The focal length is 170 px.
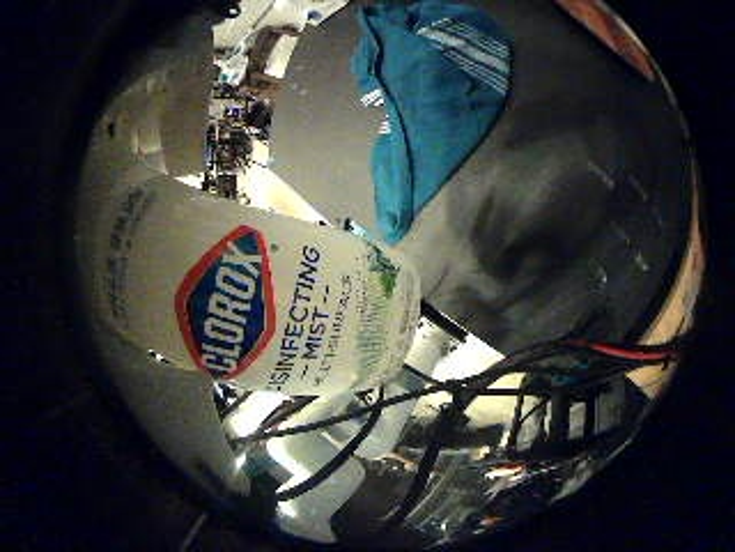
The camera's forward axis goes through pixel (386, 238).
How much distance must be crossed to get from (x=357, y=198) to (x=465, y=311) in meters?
0.286

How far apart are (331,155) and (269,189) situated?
2.761 metres

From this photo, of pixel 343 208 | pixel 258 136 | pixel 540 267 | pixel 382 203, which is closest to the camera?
pixel 540 267

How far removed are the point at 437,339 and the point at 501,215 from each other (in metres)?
0.349

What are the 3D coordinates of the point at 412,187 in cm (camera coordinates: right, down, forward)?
(3.2, -6.9, 25.8)

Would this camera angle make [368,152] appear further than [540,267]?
Yes

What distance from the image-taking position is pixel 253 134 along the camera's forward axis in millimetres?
2070

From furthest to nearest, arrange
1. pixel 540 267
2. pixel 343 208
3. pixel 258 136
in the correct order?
pixel 258 136 > pixel 343 208 > pixel 540 267

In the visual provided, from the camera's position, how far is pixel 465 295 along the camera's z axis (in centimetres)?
25.3

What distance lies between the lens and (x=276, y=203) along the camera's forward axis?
7.442ft

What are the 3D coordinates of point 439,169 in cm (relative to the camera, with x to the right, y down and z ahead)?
(6.8, -8.9, 22.9)

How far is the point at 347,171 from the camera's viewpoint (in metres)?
0.335

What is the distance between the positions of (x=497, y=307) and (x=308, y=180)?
1.629 feet

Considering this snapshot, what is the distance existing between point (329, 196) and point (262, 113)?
307.6 cm

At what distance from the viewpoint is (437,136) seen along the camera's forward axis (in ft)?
0.722

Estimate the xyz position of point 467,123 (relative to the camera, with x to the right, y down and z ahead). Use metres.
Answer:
(0.099, -0.144, 0.190)

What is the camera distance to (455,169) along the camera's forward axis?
22.5 cm

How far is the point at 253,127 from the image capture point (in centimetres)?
204.5

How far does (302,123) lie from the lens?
397mm

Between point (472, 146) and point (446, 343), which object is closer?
point (472, 146)

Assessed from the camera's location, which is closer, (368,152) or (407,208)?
(407,208)

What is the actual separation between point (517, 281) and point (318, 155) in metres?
0.474

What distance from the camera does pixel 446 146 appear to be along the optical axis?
0.709ft
